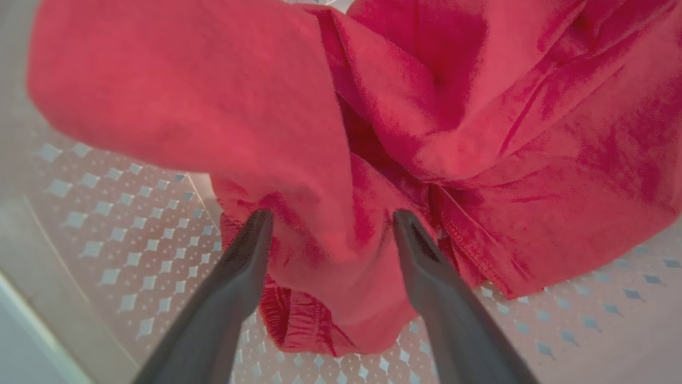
<question>In the actual world, pixel column 11, row 69 is how far from pixel column 625, row 293?</question>
<answer>I'd say 25.2 cm.</answer>
<question>For pixel column 11, row 69 and pixel column 604, row 289, whose distance to the camera is larger?</question>
<answer>The farther one is pixel column 604, row 289.</answer>
<question>Quick one: depth of pixel column 547, row 327?</question>
<answer>Close to 14.2 cm.</answer>
<question>Where along the depth axis is pixel column 568, row 375, counting from the camera?</question>
<answer>Pixel column 568, row 375 sits about 12.2 cm away.</answer>
<question>How far is pixel column 155, row 233 from where the picture was taken?</question>
<answer>The depth is 15.5 cm.</answer>
<question>please estimate depth for pixel column 625, row 293</question>
<answer>Around 13.7 cm.</answer>
